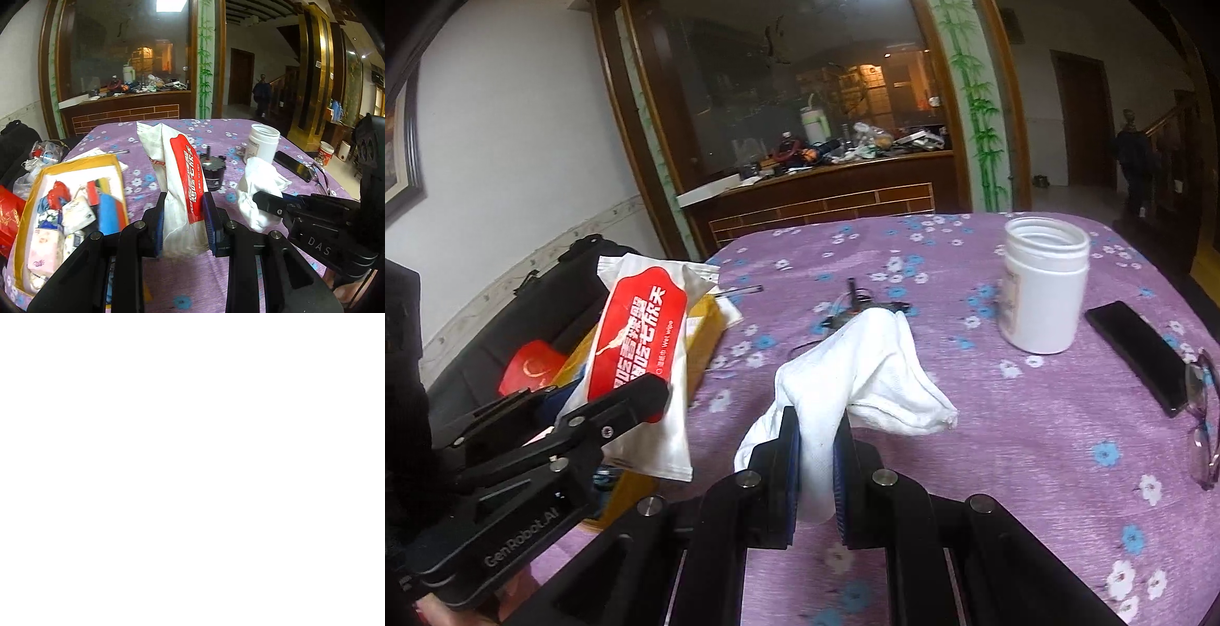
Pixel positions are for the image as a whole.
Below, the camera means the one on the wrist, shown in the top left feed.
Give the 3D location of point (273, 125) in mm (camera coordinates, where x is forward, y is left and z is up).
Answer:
(2663, -1869, 672)

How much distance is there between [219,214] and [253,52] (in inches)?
217.48

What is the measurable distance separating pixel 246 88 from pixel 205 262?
534.9 centimetres

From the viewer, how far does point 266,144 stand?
0.326 metres

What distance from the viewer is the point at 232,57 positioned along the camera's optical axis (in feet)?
12.562

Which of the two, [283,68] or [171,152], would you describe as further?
[283,68]

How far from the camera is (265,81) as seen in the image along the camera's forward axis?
312.7 cm

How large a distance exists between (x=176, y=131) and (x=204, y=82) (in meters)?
1.339

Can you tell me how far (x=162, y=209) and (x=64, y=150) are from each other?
1230 millimetres

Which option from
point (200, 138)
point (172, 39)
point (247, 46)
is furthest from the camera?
point (247, 46)

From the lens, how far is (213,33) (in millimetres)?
1002

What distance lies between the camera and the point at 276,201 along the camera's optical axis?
12.3 cm

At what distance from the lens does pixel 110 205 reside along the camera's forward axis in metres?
0.200

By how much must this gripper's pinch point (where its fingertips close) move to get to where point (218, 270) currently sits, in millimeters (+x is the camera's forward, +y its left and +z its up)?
(29, -47, -122)

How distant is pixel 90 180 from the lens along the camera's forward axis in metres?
0.295

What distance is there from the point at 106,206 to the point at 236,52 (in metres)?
5.283

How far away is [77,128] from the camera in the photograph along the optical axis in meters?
1.080

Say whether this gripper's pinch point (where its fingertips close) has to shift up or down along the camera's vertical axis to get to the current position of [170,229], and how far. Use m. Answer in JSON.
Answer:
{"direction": "down", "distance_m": 0.019}

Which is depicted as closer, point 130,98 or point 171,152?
point 171,152

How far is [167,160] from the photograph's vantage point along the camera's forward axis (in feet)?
0.366

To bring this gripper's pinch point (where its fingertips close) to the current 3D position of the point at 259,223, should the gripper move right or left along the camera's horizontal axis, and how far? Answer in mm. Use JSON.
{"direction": "right", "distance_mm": 83}

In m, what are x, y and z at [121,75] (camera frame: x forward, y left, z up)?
(1.108, 0.575, 0.747)

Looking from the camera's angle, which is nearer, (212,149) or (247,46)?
(212,149)

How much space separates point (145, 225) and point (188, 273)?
144 mm

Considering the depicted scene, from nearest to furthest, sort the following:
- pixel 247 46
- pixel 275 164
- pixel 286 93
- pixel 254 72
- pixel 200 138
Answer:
1. pixel 275 164
2. pixel 200 138
3. pixel 286 93
4. pixel 247 46
5. pixel 254 72

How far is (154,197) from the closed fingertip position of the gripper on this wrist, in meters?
0.153

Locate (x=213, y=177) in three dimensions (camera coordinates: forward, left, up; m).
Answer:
(0.287, -0.056, -0.039)
